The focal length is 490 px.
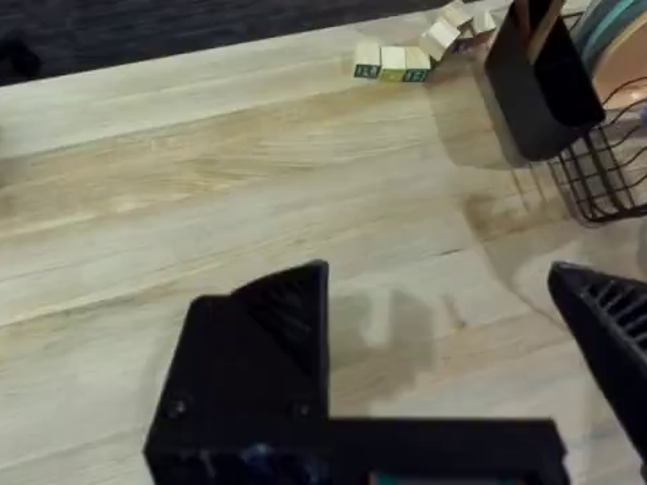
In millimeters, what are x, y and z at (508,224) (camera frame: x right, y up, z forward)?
(225, 22, 593)

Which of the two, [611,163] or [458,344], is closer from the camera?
[458,344]

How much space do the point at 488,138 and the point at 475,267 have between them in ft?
0.556

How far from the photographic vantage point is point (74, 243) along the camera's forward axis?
0.540m

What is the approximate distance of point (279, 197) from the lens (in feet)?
1.885

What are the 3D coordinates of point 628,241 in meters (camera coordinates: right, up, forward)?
(0.378, 0.001, 0.603)

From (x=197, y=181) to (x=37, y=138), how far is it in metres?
0.188

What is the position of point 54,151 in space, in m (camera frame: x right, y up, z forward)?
(-0.306, 0.104, 0.564)

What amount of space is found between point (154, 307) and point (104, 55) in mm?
1375

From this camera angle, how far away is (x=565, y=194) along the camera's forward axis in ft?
2.000

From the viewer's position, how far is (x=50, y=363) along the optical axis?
50.7cm

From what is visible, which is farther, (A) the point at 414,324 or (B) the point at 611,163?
(B) the point at 611,163

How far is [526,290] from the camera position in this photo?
0.576 metres

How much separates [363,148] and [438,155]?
0.310 feet

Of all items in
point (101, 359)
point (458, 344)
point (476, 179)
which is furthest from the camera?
point (476, 179)

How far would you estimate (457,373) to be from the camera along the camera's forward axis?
1.787 ft

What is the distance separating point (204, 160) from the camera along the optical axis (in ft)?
1.894

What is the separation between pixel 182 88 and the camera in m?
0.599

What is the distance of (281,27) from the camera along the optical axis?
1.689m

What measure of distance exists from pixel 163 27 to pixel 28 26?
424mm

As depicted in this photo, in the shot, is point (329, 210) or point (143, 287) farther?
point (329, 210)

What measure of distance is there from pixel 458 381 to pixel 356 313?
137mm

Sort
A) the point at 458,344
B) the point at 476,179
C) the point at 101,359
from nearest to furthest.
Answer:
the point at 101,359
the point at 458,344
the point at 476,179
